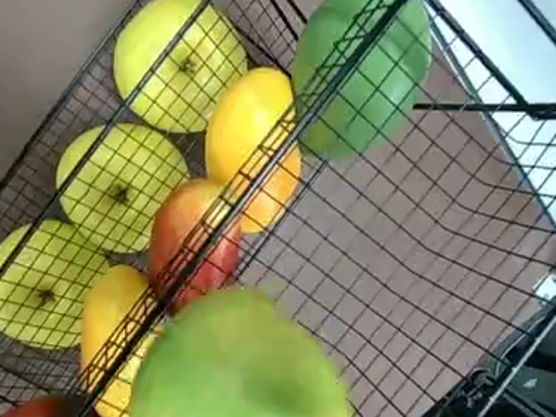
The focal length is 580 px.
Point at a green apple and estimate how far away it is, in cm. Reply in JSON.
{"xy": [179, 95], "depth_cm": 45.2}
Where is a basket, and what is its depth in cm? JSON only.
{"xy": [414, 251], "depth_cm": 65.6}
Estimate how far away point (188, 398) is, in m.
0.212
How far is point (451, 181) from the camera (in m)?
0.644
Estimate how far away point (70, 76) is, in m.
0.519
